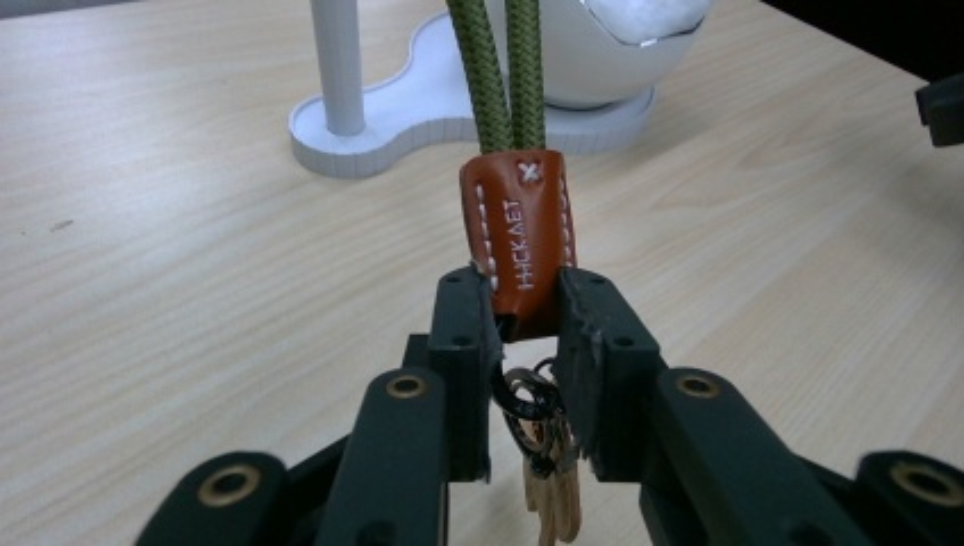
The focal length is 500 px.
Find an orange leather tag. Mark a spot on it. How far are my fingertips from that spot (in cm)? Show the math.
Where the fingertips would meet: pixel (524, 305), depth ≈ 11.4 cm
Orange leather tag: pixel (517, 212), depth ≈ 9.0 cm
Ahead = object depth − fingertip depth = 9.0 − 11.4 = -2.4 cm
Right of the fingertips ≈ -0.3 cm
Down from the fingertips ≈ -1.8 cm
Straight-line distance = √(ahead² + right² + down²) = √((-2.4)² + (-0.3)² + (-1.8)²) = 3.0 cm
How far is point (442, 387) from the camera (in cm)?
6.8
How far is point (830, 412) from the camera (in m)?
0.207
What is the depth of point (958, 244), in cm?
29.5
